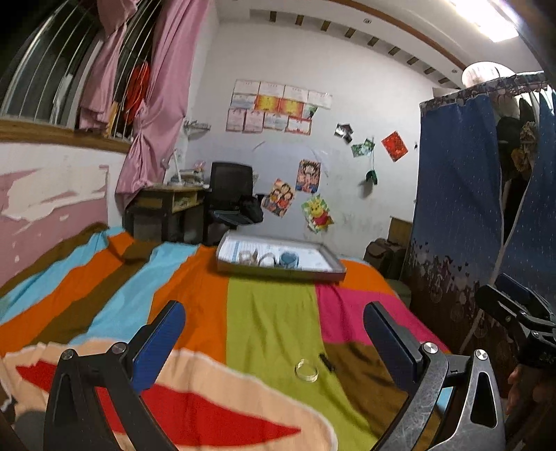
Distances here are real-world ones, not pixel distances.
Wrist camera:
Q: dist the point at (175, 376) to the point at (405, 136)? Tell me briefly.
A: My estimate is 3.20 m.
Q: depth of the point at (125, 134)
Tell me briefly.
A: About 1.05 m.
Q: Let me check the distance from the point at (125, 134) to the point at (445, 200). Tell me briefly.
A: Best guess: 2.04 m.
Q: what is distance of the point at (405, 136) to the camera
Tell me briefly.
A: It's 2.24 m away.
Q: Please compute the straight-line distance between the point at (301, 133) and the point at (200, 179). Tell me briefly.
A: Somewhere around 1.23 m.
